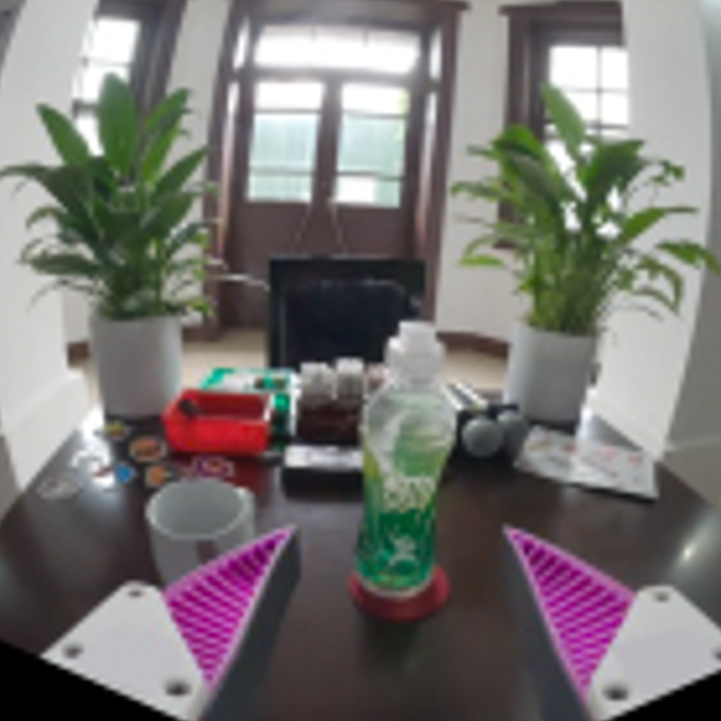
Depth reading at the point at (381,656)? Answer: Around 26.6 centimetres.
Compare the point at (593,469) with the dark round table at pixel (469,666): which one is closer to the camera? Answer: The dark round table at pixel (469,666), I think.
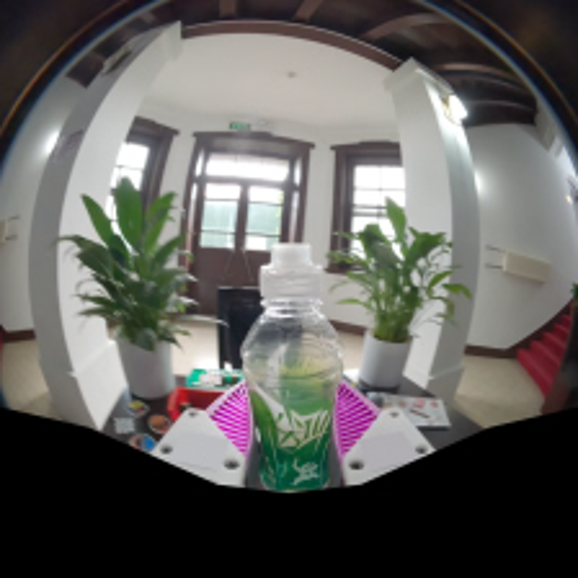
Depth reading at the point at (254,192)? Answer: Around 371.9 centimetres.
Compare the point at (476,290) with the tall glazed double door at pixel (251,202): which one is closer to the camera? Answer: The point at (476,290), I think.
